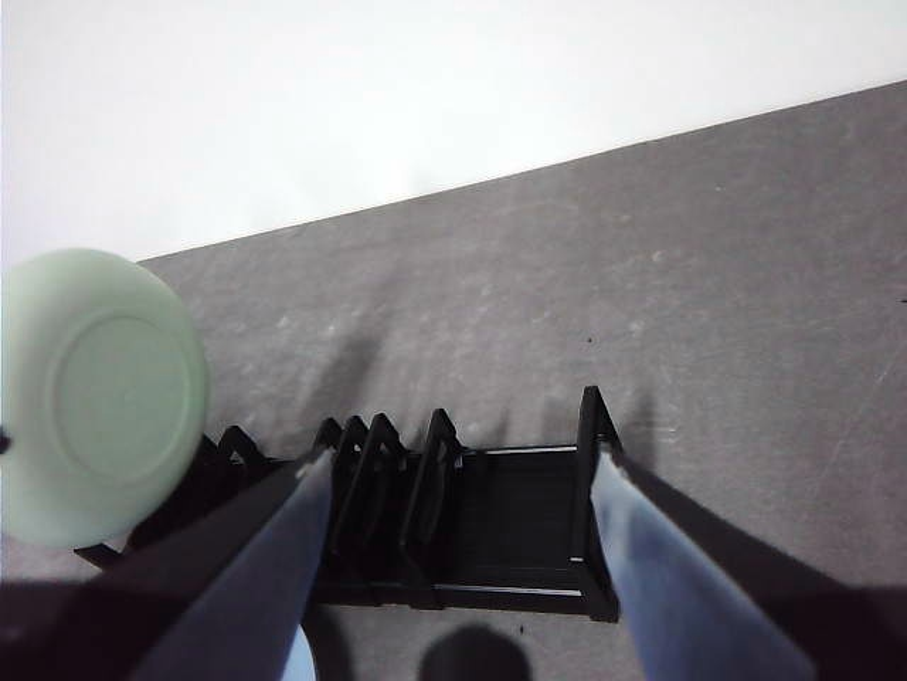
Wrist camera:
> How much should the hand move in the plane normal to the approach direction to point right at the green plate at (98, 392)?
21.5 cm to the left, then 9.4 cm down
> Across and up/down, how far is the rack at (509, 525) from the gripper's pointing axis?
3.2 cm to the right, then 21.1 cm down
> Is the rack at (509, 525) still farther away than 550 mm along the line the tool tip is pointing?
nope
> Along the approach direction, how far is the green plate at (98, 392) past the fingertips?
22.6 cm
